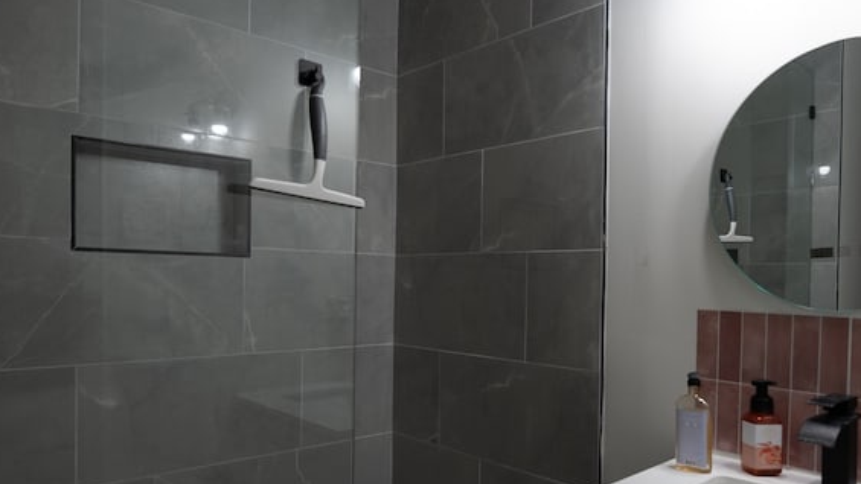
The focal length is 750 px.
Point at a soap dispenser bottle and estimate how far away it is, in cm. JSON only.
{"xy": [692, 429], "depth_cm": 139.0}
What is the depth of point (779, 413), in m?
1.39
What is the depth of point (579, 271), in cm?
171.7
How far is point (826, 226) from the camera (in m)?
1.33
